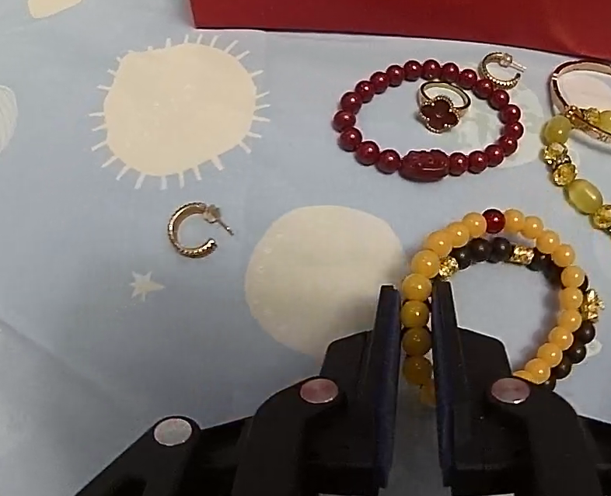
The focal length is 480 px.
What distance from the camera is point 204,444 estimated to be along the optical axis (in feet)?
0.264

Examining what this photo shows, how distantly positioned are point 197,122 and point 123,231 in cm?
4.7

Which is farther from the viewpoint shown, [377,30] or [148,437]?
[377,30]

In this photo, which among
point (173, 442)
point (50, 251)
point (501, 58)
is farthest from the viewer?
point (501, 58)

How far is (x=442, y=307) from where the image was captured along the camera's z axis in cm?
10.6

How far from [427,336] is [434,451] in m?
0.035

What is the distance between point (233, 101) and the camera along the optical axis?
16.8cm

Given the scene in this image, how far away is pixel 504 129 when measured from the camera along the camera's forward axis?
163 millimetres

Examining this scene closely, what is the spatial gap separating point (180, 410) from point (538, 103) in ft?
0.562

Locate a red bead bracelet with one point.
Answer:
(431, 129)

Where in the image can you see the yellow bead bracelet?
(496, 292)

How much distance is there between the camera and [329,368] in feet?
0.307

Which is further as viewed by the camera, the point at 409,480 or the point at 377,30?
the point at 377,30

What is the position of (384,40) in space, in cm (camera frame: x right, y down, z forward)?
(3.0, -8.4, 17.9)

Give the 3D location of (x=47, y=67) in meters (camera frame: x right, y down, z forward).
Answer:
(-0.116, -0.070, 0.175)

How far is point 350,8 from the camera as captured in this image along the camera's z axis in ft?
0.546

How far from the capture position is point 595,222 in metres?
0.149

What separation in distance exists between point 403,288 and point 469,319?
0.027 m

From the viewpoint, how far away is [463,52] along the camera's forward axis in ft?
0.580

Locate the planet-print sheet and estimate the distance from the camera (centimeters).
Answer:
(26,74), 17.3 centimeters
